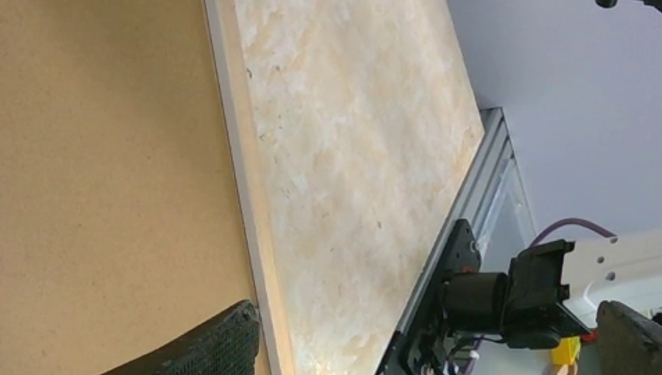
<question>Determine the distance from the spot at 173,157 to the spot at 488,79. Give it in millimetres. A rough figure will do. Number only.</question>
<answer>541</answer>
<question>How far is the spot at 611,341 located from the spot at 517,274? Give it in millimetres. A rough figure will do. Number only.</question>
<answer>418</answer>
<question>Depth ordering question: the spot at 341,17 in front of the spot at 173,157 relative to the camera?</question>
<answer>Nope.</answer>
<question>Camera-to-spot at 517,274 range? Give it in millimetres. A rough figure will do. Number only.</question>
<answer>526</answer>
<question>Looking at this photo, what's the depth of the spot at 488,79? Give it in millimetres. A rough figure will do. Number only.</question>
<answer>778</answer>
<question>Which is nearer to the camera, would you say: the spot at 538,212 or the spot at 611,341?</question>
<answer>spot at 611,341</answer>
